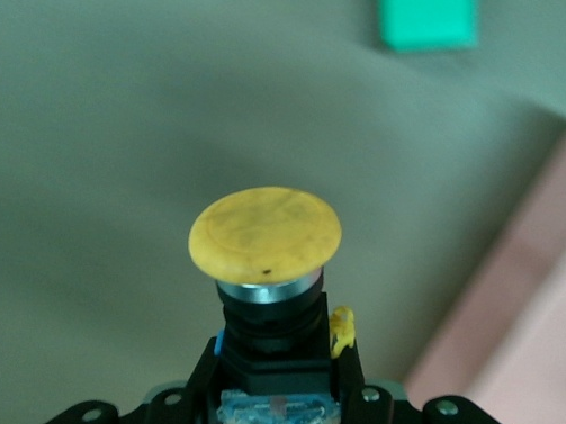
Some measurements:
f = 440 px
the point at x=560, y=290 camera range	316 mm
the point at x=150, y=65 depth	328 mm
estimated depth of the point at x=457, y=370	282 mm
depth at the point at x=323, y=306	132 mm
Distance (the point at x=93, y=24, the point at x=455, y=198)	298 mm
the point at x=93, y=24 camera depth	327 mm
